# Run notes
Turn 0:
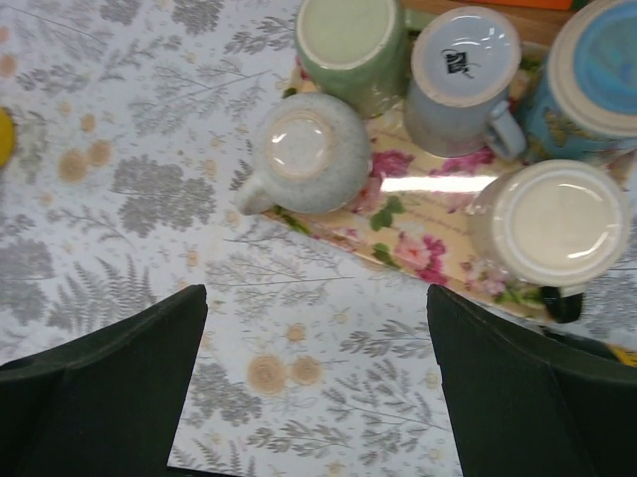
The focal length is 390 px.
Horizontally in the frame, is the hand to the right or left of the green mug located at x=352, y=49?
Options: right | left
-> left
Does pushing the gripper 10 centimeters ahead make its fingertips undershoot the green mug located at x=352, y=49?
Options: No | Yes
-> Yes
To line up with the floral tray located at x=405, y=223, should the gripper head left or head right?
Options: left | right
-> right
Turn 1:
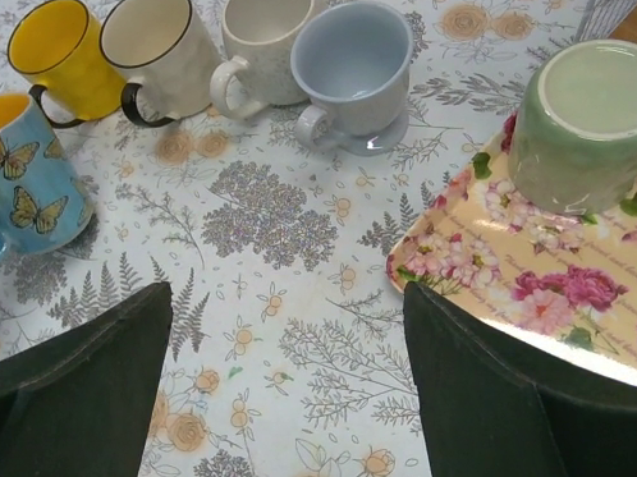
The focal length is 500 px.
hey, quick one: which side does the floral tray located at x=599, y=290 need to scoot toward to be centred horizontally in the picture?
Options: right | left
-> left
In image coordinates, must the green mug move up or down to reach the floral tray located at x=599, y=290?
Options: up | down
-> down
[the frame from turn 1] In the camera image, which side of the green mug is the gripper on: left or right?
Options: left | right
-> left
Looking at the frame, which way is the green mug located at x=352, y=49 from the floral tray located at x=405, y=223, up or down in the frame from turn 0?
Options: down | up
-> up
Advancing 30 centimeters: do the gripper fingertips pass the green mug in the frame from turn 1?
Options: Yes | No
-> Yes
